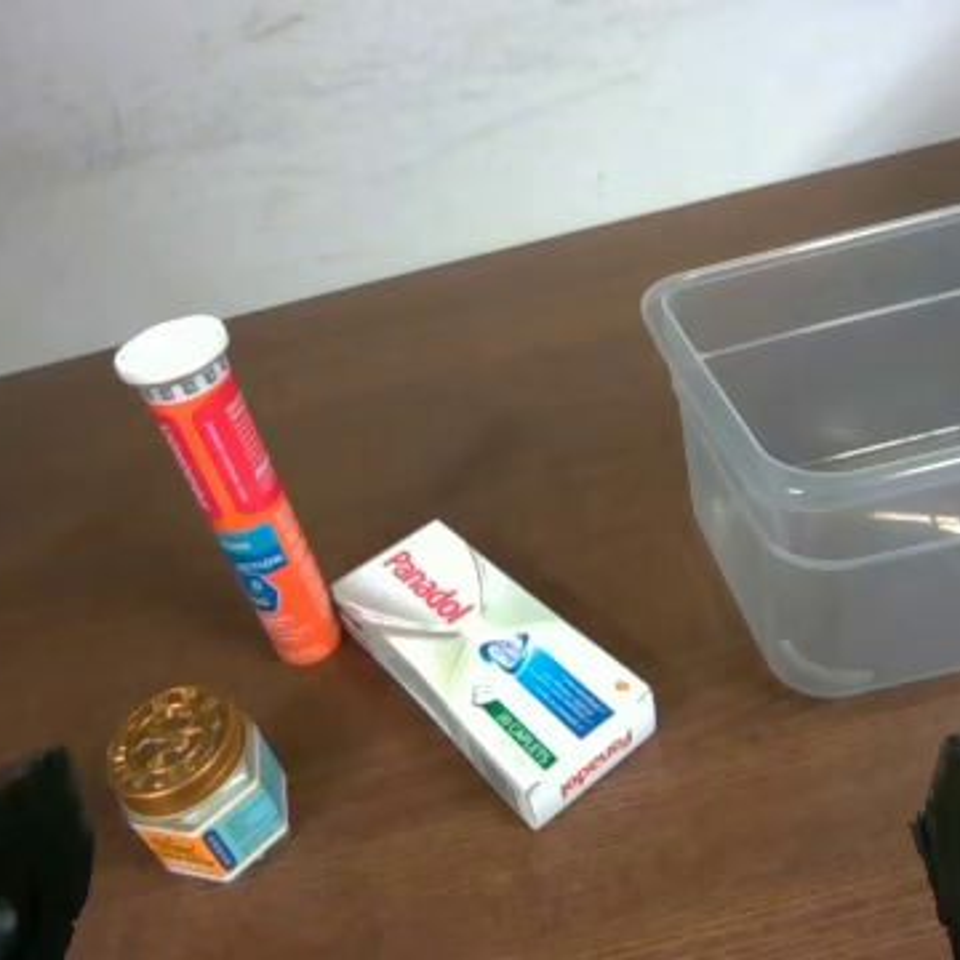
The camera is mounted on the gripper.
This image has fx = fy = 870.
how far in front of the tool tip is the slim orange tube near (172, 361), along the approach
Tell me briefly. Around 17.4 cm forward.
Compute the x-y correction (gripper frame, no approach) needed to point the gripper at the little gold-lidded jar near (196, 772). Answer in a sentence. Move 8.9 cm left and 10.8 cm down.
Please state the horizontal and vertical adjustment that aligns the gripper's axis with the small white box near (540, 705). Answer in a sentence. You'd move 0.8 cm right and 10.7 cm down.
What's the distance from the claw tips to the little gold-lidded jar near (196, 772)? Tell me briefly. 17.9 cm.
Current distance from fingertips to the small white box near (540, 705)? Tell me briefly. Close to 17.6 cm.
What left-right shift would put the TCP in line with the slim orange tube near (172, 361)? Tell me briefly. About 10.1 cm left, I think.
